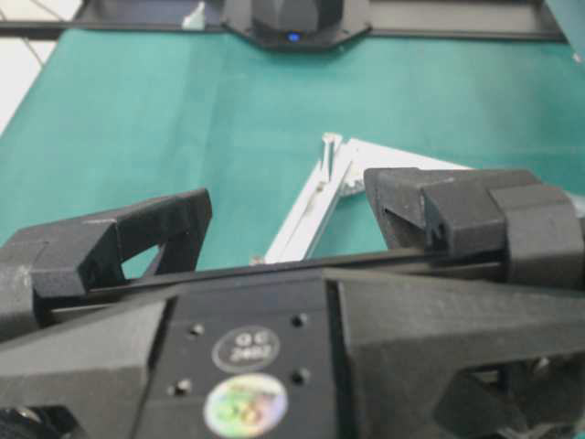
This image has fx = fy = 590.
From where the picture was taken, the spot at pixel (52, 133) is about 521 mm away.
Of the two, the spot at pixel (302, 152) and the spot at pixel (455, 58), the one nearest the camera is the spot at pixel (302, 152).
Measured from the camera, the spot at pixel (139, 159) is 506 mm away.
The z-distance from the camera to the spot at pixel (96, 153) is 507 mm.
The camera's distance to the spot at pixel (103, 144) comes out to 515 mm.
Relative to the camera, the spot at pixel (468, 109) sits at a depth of 569 mm.
